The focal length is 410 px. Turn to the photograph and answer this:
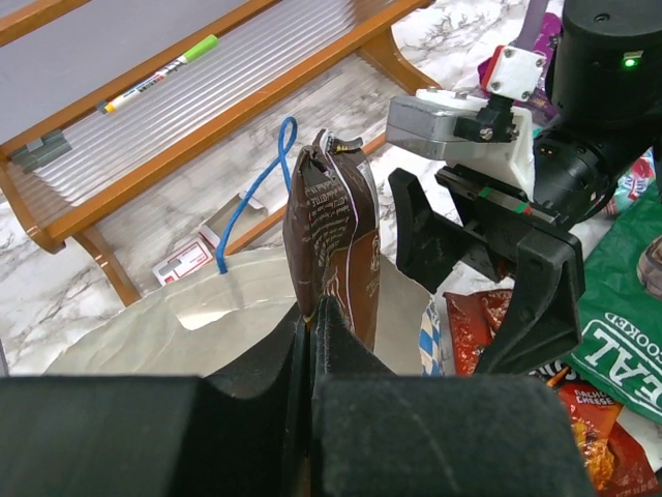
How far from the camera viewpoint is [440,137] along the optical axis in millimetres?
186

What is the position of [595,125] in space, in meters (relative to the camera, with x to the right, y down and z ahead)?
(0.144, -0.071, 0.222)

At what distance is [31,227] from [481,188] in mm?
363

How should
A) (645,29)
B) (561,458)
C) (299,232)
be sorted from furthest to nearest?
(645,29), (299,232), (561,458)

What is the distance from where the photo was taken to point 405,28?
2.187 ft

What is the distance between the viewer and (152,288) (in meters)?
0.50

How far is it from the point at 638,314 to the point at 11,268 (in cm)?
74.9

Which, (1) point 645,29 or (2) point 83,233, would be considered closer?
(1) point 645,29

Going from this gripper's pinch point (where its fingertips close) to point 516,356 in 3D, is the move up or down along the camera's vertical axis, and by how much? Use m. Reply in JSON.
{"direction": "down", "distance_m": 0.042}

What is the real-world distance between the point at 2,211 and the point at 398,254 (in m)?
0.60

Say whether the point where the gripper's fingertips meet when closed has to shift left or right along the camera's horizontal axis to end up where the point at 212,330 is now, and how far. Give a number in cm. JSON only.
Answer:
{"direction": "left", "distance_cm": 11.6}

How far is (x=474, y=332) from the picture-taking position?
0.42m

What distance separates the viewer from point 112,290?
1.661 ft

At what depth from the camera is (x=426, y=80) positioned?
56.2cm

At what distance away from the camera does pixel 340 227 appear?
6.37 inches

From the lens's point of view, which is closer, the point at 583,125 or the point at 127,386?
the point at 127,386

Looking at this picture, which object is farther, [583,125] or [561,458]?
[583,125]

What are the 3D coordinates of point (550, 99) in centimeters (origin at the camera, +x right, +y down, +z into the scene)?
(13.2, -9.4, 24.6)

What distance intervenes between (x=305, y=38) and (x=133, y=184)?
24.7 cm

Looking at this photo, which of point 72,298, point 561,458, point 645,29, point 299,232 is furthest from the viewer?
point 72,298

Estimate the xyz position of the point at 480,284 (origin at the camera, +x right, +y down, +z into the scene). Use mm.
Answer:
(170, 35, 473)

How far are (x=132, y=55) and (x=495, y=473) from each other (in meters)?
0.53

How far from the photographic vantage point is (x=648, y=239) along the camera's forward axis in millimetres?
448

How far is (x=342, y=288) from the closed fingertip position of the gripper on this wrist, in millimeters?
25

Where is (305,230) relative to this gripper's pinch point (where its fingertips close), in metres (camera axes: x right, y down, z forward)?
(-0.003, -0.026, -0.013)

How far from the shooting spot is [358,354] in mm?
89

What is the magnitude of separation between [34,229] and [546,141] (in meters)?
0.40
